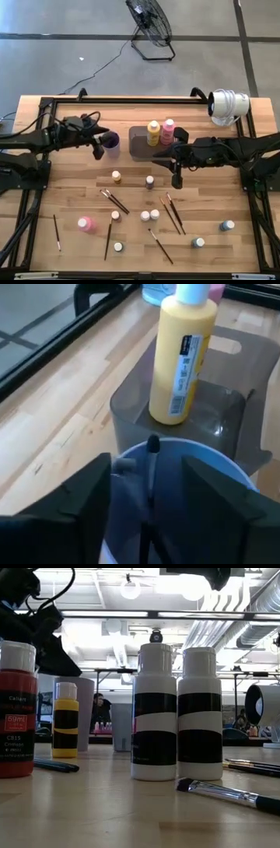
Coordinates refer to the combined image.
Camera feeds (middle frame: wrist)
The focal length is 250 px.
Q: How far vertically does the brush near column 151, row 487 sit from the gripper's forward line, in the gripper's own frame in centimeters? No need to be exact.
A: Should be 3 centimetres down.
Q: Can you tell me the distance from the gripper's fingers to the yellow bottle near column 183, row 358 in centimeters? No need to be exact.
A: Around 15 centimetres to the yellow bottle near column 183, row 358.
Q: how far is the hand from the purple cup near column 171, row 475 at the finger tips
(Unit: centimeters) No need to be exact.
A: That's about 4 centimetres.
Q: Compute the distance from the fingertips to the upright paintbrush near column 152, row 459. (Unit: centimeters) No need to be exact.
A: The gap is 3 centimetres.
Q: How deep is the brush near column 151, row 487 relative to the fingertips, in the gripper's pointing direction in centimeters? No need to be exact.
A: 3 centimetres ahead.
